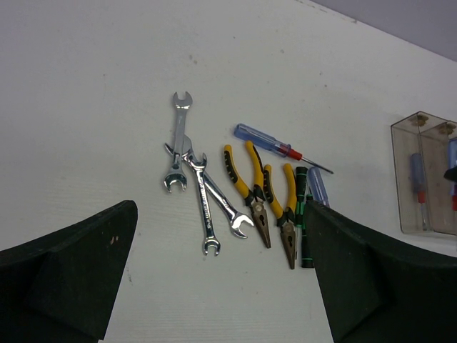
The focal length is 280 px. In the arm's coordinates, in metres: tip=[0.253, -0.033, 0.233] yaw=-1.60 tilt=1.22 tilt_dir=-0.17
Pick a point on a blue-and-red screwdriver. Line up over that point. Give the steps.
Blue-and-red screwdriver: pixel (271, 141)
Going straight down, the gripper lands at: (164, 240)
Error right in the image: about 0.155 m
Error up in the image: about 0.155 m
Image right, in the arm's axes = (cos(yaw), sin(yaw)) = (cos(-1.60), sin(-1.60)) = (-0.029, -1.000)
Image up, in the arm's axes = (-sin(yaw), cos(yaw)) = (1.000, -0.029)
Move = error right * image right + error up * image up = 0.155 * (-0.029, -1.000) + 0.155 * (1.000, -0.029) = (0.151, -0.159) m
Goal = tip + move = (0.253, -0.033) + (0.151, -0.159) = (0.404, -0.192) m
Length of the move = sqrt(0.151^2 + (-0.159)^2) = 0.219 m
Lined up before moving (within 0.02 m)? 0.219 >= 0.02, so no
